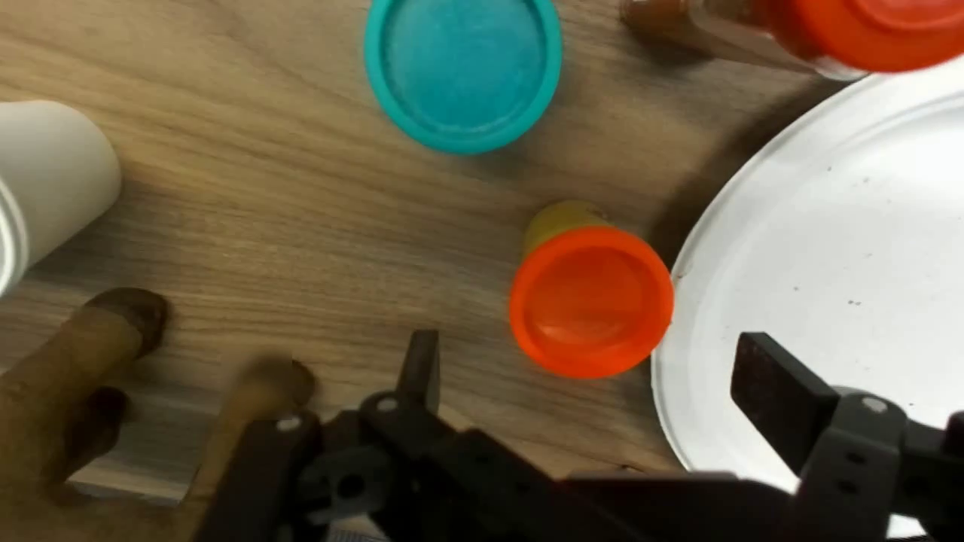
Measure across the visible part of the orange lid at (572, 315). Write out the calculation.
Physical size ≈ 4.8 cm
Endpoints: (540, 365), (627, 232)
Apparent size = √((627 - 540)² + (365 - 232)²) = 159 px
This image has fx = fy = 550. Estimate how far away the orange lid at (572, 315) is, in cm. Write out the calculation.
Distance from the camera = focal length × physical size / apparent size = 550 × 4.8 / 159 = 16.6 cm
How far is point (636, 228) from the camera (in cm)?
21.7
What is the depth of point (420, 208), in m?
0.215
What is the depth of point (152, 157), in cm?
20.8
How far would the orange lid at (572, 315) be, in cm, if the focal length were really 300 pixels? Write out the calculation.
Distance from the camera = focal length × physical size / apparent size = 300 × 4.8 / 159 = 9.1 cm
